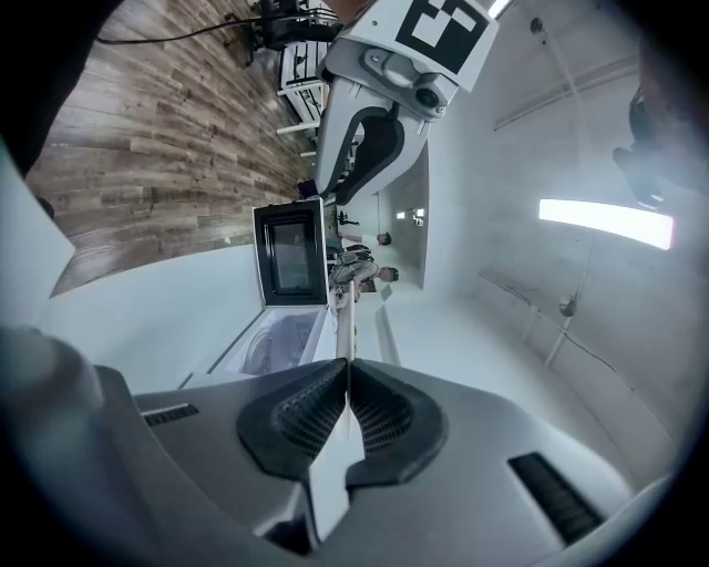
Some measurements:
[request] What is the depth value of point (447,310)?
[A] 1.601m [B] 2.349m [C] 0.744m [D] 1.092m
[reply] B
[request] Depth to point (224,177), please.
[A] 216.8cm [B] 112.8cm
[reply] B
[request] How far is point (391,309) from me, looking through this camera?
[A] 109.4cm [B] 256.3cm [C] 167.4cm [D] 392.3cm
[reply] B
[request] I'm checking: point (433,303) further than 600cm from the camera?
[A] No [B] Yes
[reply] A
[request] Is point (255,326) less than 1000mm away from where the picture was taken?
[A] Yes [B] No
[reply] A
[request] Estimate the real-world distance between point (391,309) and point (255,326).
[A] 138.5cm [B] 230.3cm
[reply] B
